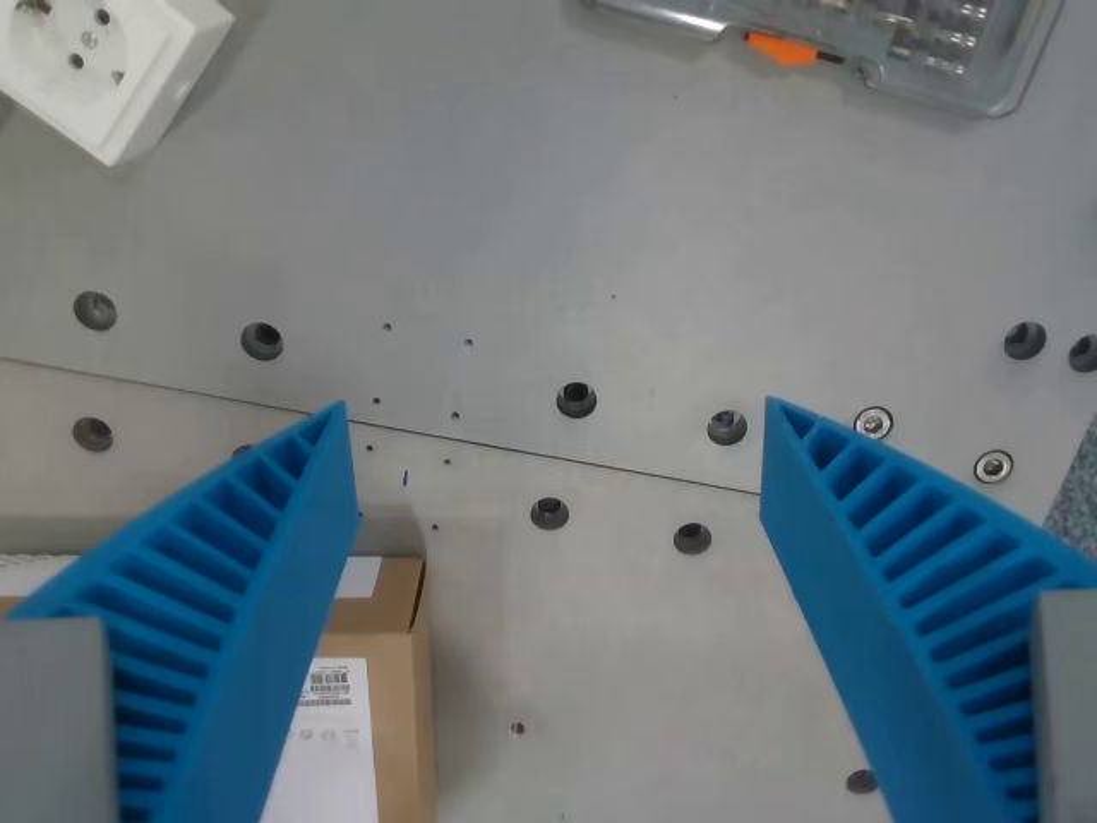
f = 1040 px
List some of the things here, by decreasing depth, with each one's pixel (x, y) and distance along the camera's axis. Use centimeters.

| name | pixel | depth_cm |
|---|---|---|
| brown cardboard box | [383, 619] | 45.1 |
| clear plastic case | [977, 57] | 38.2 |
| white power socket | [112, 76] | 36.0 |

